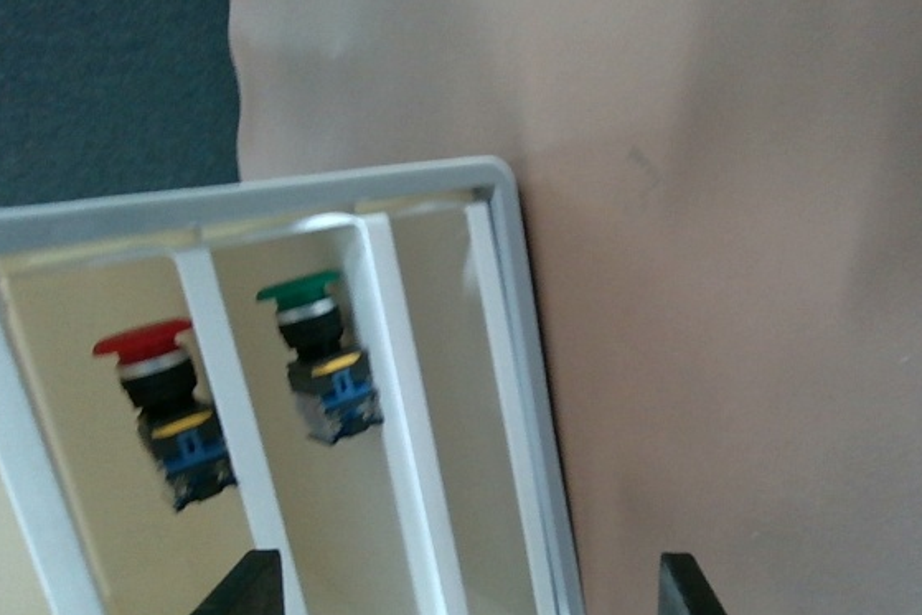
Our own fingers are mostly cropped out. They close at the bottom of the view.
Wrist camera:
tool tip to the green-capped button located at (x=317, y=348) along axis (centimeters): 13.5
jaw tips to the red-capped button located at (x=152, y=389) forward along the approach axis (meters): 0.102
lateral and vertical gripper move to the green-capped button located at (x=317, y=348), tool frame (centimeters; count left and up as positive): 7.9, 5.0
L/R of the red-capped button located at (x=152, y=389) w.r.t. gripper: left
